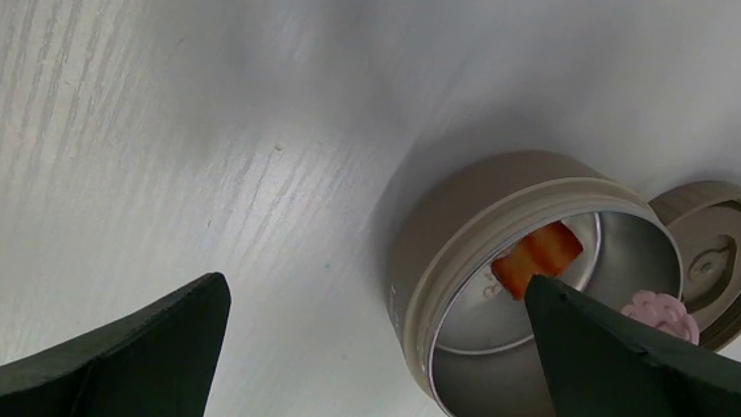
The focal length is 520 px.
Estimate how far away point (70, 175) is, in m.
0.171
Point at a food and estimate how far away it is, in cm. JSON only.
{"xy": [545, 253], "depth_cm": 21.3}
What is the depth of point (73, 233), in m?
0.180
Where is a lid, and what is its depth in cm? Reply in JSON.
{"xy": [731, 233], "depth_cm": 27.0}
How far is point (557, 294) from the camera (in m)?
0.127
